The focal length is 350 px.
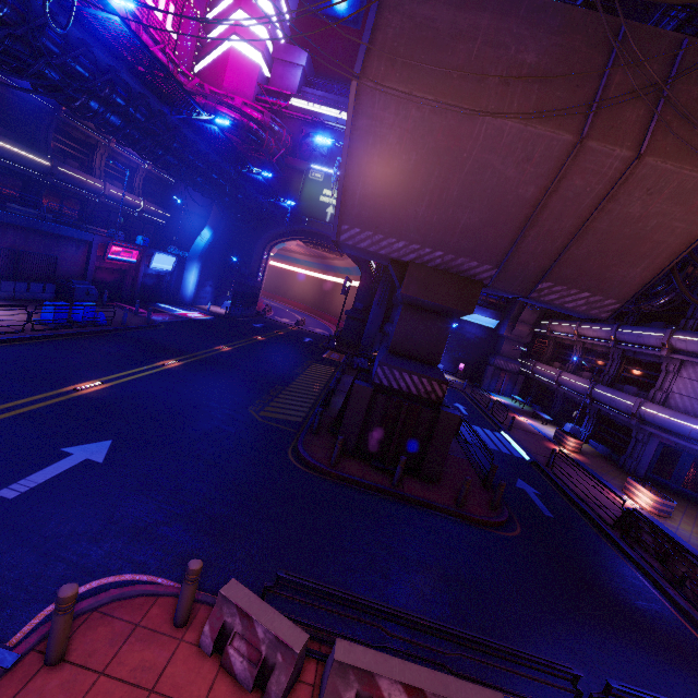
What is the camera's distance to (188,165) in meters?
24.9

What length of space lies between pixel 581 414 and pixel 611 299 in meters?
21.6

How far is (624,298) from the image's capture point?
11.4m

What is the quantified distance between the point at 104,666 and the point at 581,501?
17366 mm

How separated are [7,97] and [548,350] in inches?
1898

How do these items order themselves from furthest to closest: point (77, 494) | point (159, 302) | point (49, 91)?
point (159, 302) > point (49, 91) > point (77, 494)

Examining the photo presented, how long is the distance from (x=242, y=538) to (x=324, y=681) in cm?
355

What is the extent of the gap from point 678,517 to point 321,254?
194 ft

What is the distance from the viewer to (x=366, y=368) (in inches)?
637

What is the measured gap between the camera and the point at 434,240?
11609mm

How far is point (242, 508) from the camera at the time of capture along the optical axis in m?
8.76

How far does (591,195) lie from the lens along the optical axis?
30.8ft

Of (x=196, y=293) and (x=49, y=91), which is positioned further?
(x=196, y=293)

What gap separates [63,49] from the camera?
13.8m

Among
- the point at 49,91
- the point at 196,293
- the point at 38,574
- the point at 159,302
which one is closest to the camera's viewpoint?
the point at 38,574

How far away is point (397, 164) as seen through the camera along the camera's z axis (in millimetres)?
10055

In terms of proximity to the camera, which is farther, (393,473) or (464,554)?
(393,473)

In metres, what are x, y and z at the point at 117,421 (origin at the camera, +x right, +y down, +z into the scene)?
(-7.30, 2.28, 10.99)

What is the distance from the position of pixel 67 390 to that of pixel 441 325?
526 inches

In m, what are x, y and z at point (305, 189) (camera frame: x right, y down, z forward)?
(-4.88, -18.10, 39.53)

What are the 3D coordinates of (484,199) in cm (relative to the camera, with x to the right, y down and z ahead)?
(396, -437, 1017)

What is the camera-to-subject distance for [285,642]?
4.78 metres

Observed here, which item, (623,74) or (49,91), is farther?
(49,91)
